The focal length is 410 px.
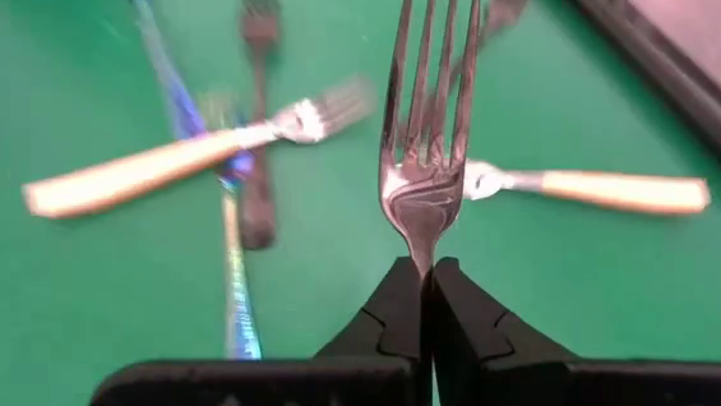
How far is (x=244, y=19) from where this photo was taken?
30.5cm

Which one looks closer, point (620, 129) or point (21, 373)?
point (21, 373)

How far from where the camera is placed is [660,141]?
288 mm

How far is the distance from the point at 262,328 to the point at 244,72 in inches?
6.81

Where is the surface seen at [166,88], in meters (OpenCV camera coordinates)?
(-0.127, -0.075, 0.279)

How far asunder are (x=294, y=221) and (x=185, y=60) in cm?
14.1

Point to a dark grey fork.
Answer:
[425,127]

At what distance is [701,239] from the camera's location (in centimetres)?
25.9

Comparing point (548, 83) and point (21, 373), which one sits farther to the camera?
point (548, 83)

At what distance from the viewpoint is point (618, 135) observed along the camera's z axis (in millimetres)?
289

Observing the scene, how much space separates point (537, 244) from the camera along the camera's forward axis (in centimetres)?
25.4

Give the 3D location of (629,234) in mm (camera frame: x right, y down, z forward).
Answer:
(176, 20, 258)

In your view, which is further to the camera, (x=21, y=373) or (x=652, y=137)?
(x=652, y=137)

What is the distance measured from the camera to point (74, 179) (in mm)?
245

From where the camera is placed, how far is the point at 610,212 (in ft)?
0.87

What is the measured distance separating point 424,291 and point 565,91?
27.8cm

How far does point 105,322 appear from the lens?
0.729ft

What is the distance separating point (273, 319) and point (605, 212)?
0.723 ft
